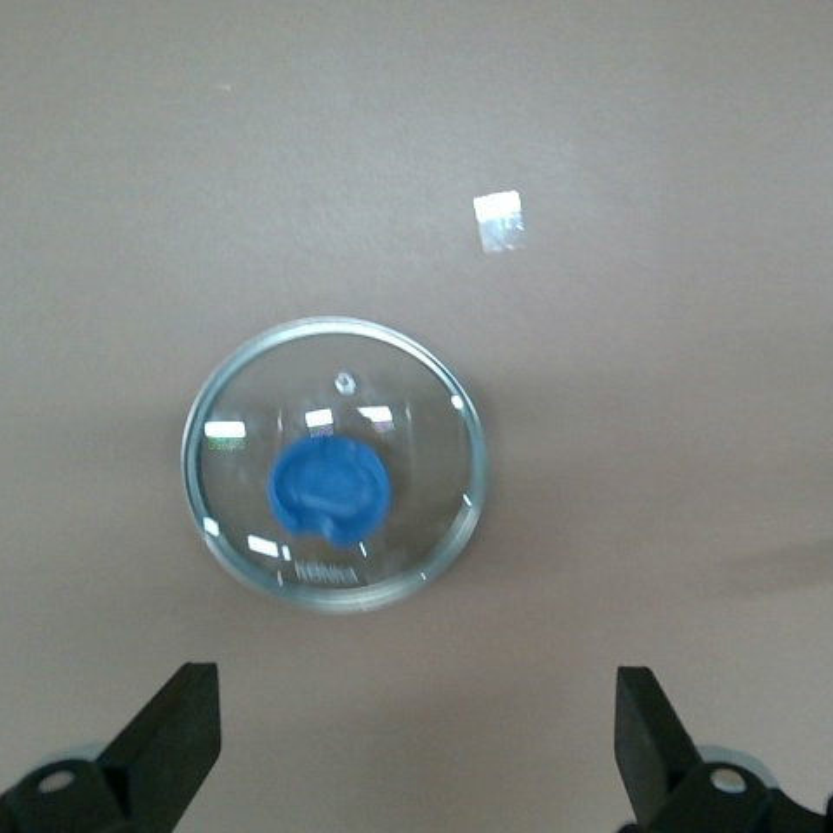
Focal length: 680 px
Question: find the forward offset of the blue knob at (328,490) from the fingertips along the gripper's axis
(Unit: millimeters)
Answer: ~184 millimeters

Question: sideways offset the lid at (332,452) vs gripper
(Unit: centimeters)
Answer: 5.8 centimeters left

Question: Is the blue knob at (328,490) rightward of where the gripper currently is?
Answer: No

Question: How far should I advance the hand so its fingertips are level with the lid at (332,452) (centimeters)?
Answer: ~18.7 centimeters

